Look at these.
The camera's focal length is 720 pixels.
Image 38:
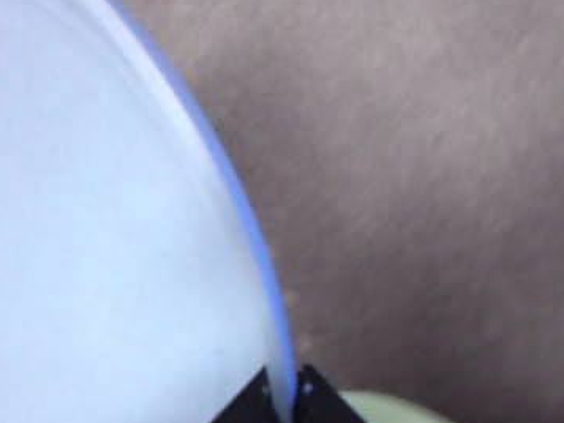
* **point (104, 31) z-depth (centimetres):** 11.9
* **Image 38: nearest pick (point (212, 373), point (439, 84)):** point (212, 373)
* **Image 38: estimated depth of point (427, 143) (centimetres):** 29.0
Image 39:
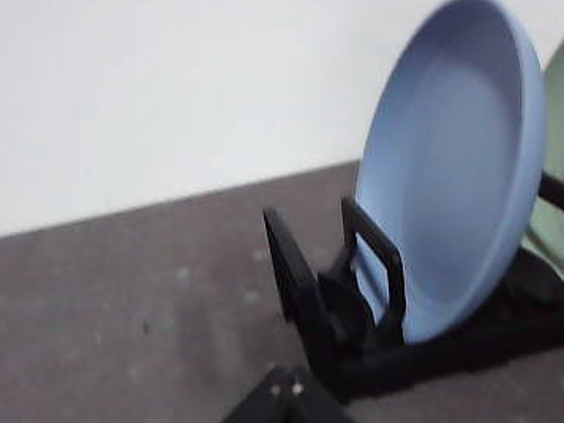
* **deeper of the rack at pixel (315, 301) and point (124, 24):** point (124, 24)
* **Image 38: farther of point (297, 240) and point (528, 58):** point (297, 240)
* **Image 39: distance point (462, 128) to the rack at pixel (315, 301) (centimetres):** 14.1
